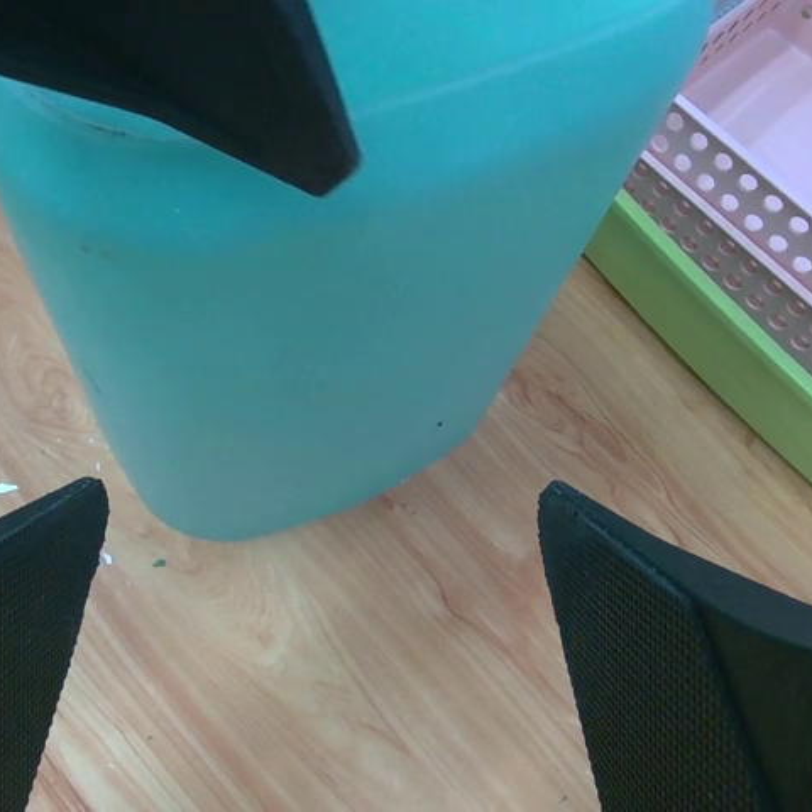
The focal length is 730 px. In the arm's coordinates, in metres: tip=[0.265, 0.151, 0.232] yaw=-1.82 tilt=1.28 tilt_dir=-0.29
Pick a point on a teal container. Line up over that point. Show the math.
Teal container: pixel (298, 329)
Where the gripper would land: (280, 623)
Gap right in the picture ≈ -0.005 m (measured in the arm's xy plane; from this camera angle, the point appears right of the landing spot)
Gap up in the picture ≈ 0.047 m
Picture right, in the arm's axes = (cos(yaw), sin(yaw)) = (cos(-1.82), sin(-1.82)) = (-0.247, -0.969)
Picture up, in the arm's axes = (-sin(yaw), cos(yaw)) = (0.969, -0.247)
Move = gap right × picture right + gap up × picture up = -0.005 × (-0.247, -0.969) + 0.047 × (0.969, -0.247) = (0.047, -0.007) m
New position = tip + move = (0.265, 0.151) + (0.047, -0.007) = (0.312, 0.144) m
Length of the move = √(0.047² + (-0.007)²) = 0.048 m
Lined up to begin with (within 0.02 m)? 0.048 ≥ 0.02, so no
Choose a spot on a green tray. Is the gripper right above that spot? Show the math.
Green tray: pixel (806, 423)
Where the gripper would land: (280, 623)
Gap right in the picture ≈ 0.251 m
Gap up in the picture ≈ 0.091 m
Picture right, in the arm's axes = (cos(yaw), sin(yaw)) = (cos(-1.82), sin(-1.82)) = (-0.247, -0.969)
Picture up, in the arm's axes = (-sin(yaw), cos(yaw)) = (0.969, -0.247)
Move = gap right × picture right + gap up × picture up = 0.251 × (-0.247, -0.969) + 0.091 × (0.969, -0.247) = (0.026, -0.266) m
New position = tip + move = (0.265, 0.151) + (0.026, -0.266) = (0.291, -0.115) m
Length of the move = √(0.026² + (-0.266)²) = 0.267 m
Lined up (within 0.02 m)? 0.267 ≥ 0.02, so no
